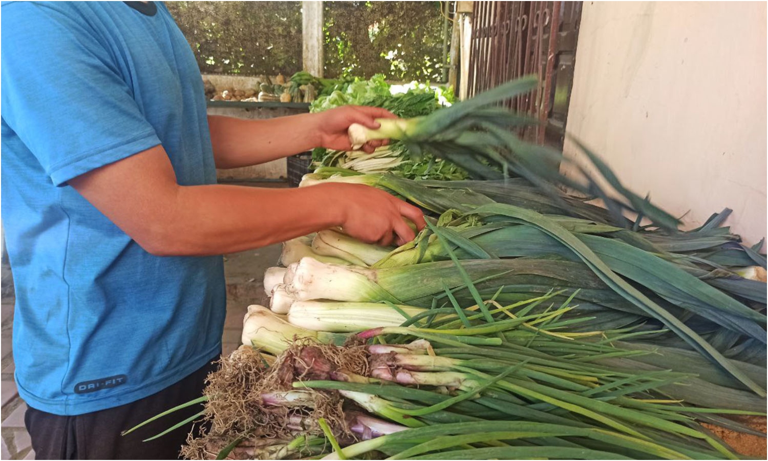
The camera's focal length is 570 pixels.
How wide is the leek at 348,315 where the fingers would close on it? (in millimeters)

Approximately 35 mm

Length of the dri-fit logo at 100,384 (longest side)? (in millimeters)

Approximately 70 mm

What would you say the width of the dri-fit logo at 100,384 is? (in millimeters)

Approximately 13 mm

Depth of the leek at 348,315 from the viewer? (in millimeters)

Approximately 685 mm

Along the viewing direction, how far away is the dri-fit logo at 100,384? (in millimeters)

Approximately 747 mm

